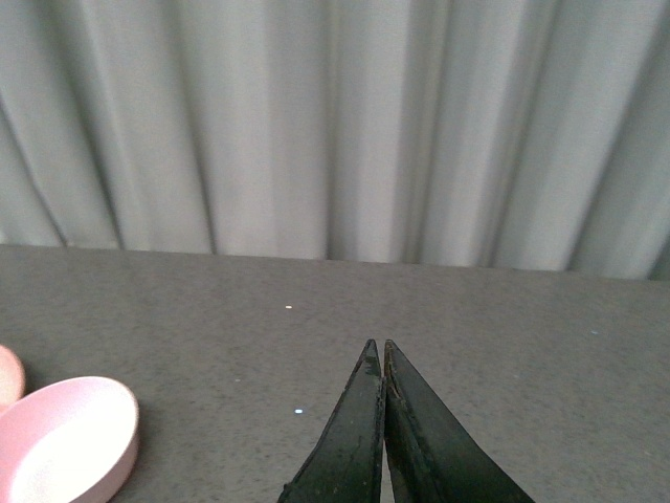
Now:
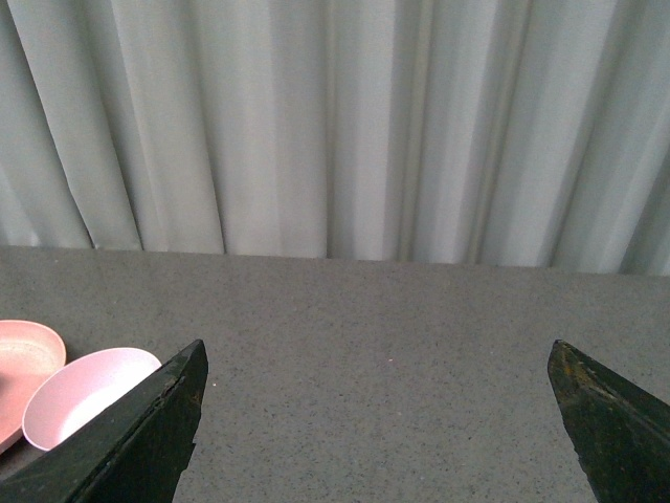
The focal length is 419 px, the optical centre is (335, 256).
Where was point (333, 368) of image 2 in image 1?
[336, 395]
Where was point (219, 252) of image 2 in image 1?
[206, 251]
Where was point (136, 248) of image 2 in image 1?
[113, 247]
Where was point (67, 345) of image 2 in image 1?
[28, 366]
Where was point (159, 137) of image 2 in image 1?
[135, 123]
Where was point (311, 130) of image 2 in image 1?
[311, 116]
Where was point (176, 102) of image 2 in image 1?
[154, 81]
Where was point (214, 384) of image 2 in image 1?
[198, 416]
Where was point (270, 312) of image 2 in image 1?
[264, 325]
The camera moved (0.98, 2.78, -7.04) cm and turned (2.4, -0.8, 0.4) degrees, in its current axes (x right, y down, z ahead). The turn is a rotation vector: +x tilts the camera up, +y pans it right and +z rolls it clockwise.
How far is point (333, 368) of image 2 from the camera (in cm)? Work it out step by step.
Match in image 1: (336, 395)
Lens distortion: small
Without the rotation = (336, 395) rotated by (-2.4, 0.8, -0.4) degrees = (343, 415)
Shift in y = 415 − 368 = 47 px
Pixels from centre = 415 − 256 = 159 px
Depth = (focal length × move down − pixels from centre × move ahead) ÷ shift = (419 × 2.78 − 159 × (-7.04)) ÷ 47 = (1164.82 − (-1119.36)) ÷ 47 = 2284.18 ÷ 47 = 48.6 cm
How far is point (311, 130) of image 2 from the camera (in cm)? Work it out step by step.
Match in image 1: (311, 116)
Lens distortion: small
Without the rotation = (311, 116) rotated by (-2.4, 0.8, -0.4) degrees = (316, 135)
Shift in x = 316 − 311 = 5 px, too small to triangulate
Estimated depth ≈ 59.9 cm
